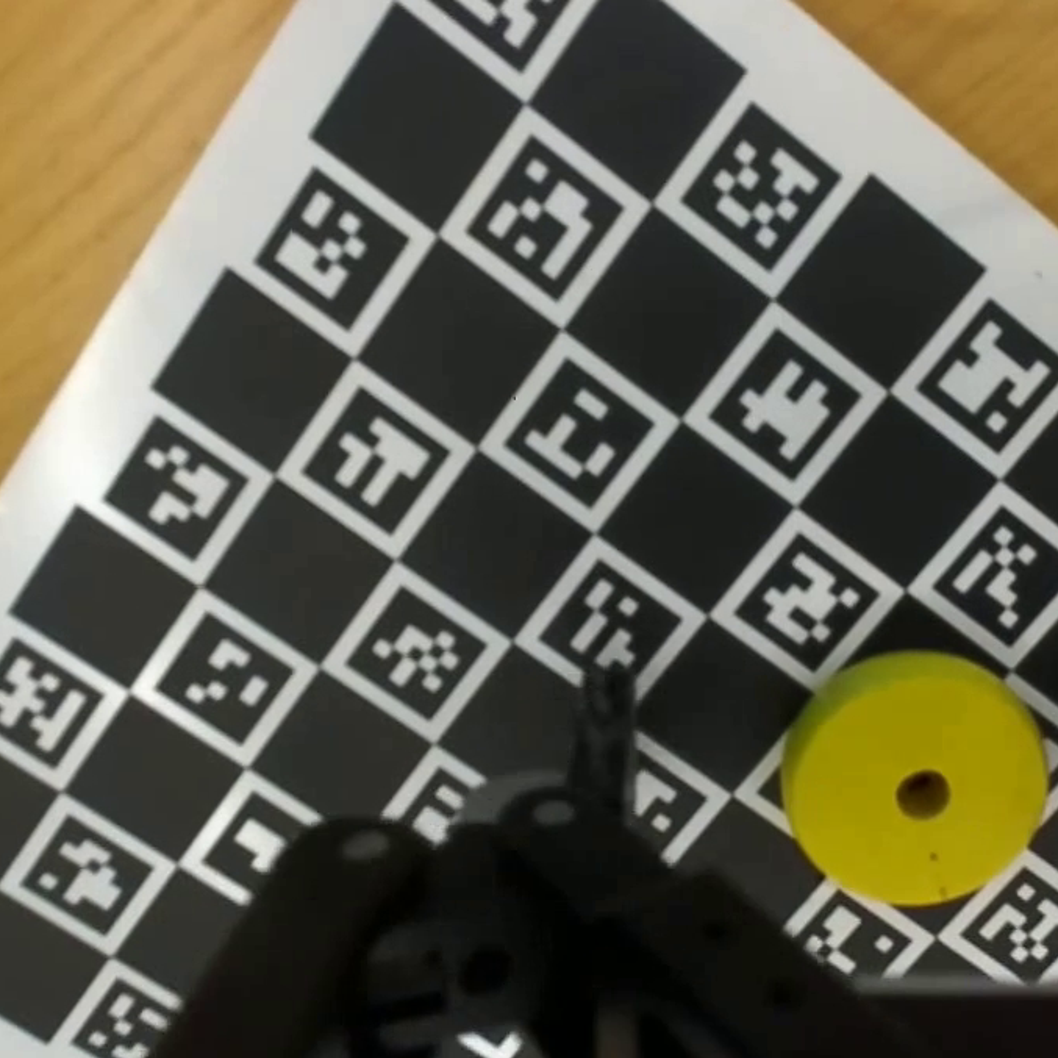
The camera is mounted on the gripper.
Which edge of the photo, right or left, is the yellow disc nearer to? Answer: right
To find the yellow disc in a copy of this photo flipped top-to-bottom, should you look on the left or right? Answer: right
